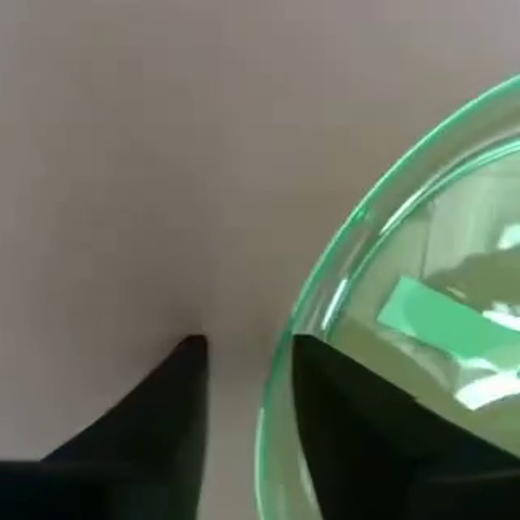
To point right at the translucent neon-green plate @ x=511, y=261, the image-frame shift for the gripper is up.
Counting only the direction the gripper points, the translucent neon-green plate @ x=511, y=261 is ahead of the jaw tips by 2.0 centimetres.
The side-to-side move that centers the gripper on the translucent neon-green plate @ x=511, y=261 is 6.4 centimetres to the right.
